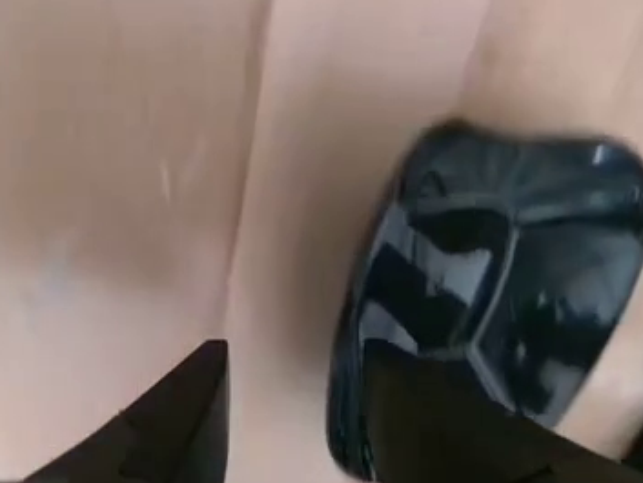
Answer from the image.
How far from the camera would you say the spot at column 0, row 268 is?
The spot at column 0, row 268 has a depth from the camera of 9.5cm.
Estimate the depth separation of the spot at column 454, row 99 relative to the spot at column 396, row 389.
Depth-wise, the spot at column 454, row 99 exceeds the spot at column 396, row 389 by 4.0cm.
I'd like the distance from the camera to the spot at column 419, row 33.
The spot at column 419, row 33 sits 11.7cm from the camera.
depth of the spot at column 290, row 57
From the viewpoint of this photo, the spot at column 290, row 57 is 10.6cm away.
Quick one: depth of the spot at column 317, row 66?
In camera coordinates, the spot at column 317, row 66 has a depth of 10.9cm.
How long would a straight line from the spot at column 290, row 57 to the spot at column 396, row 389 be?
The distance from the spot at column 290, row 57 to the spot at column 396, row 389 is 5.9cm.
